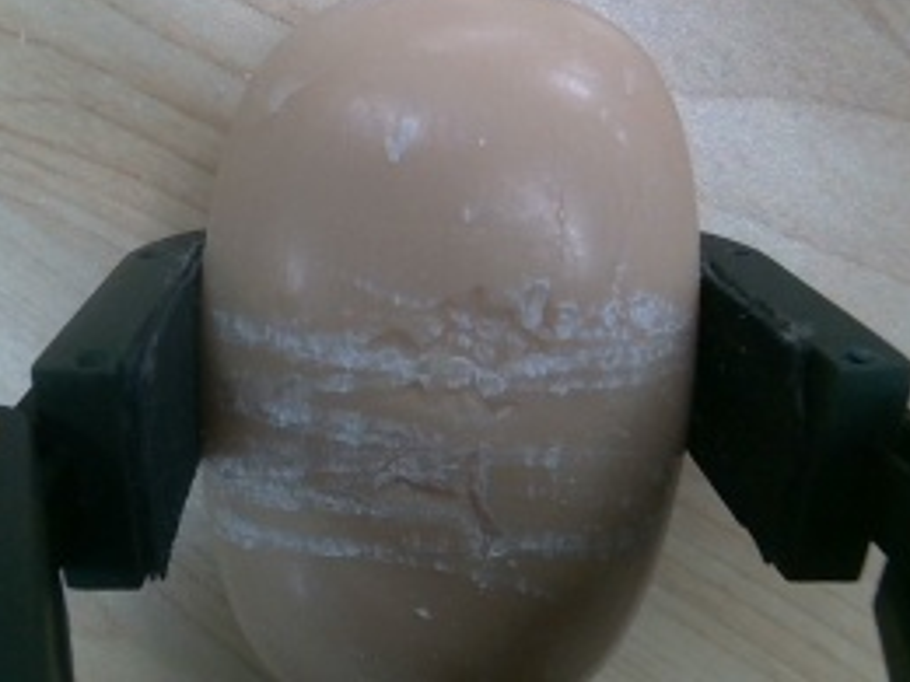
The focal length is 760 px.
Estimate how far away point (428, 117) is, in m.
0.074
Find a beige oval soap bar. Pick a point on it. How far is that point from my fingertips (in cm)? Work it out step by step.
Where the fingertips would meet: at (453, 320), depth: about 11.2 cm
Beige oval soap bar: at (453, 246), depth: about 7.4 cm
Ahead = object depth - fingertip depth = 7.4 - 11.2 = -3.8 cm
Right of the fingertips: about -0.3 cm
Down from the fingertips: about -1.0 cm
Straight-line distance = sqrt(ahead^2 + right^2 + down^2) = sqrt((-3.8)^2 + (-0.3)^2 + (-1.0)^2) = 3.9 cm
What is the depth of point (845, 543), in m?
0.074
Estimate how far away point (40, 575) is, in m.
0.054
